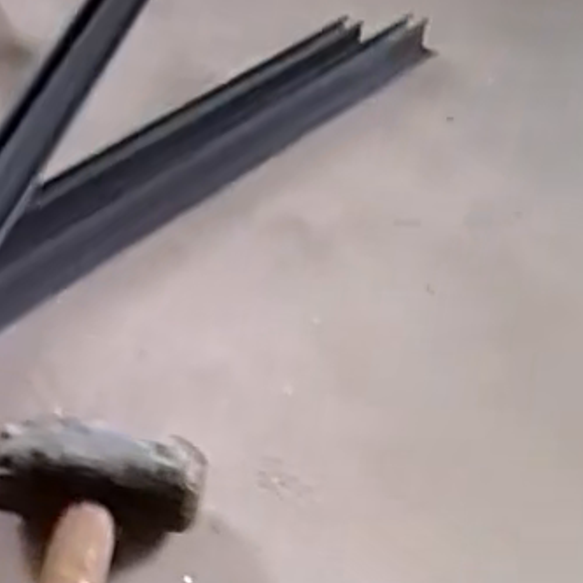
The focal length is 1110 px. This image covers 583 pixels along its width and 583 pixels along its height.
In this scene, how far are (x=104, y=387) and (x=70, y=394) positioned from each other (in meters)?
0.019

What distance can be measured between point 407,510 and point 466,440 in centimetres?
5.4

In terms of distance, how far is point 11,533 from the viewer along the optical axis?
531 mm

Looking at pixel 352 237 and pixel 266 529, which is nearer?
pixel 266 529

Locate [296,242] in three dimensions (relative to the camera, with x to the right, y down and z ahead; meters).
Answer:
(0.003, -0.030, 0.690)

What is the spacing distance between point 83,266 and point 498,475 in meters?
0.283

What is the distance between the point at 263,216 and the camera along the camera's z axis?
71.6 centimetres

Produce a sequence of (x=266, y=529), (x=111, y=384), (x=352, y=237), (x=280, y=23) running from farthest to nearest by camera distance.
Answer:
(x=280, y=23) → (x=352, y=237) → (x=111, y=384) → (x=266, y=529)

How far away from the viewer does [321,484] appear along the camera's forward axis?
0.572m

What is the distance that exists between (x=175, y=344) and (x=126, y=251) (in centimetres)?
8.3

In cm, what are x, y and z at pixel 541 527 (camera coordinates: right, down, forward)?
(12.7, 12.0, 55.2)

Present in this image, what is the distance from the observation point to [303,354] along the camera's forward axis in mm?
630

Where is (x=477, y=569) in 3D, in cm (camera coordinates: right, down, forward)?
(9.2, 13.8, 53.6)

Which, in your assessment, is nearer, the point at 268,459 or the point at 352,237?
the point at 268,459

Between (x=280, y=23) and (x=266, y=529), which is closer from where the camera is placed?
(x=266, y=529)

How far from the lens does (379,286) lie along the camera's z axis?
664 mm

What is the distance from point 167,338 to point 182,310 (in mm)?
23

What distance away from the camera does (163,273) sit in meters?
0.680

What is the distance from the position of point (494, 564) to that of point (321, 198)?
28.2 centimetres

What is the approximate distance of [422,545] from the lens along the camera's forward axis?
54.5 centimetres

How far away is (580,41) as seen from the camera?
0.987 metres

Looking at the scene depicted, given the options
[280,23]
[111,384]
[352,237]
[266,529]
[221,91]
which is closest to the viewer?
[266,529]

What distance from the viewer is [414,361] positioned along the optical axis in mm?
620
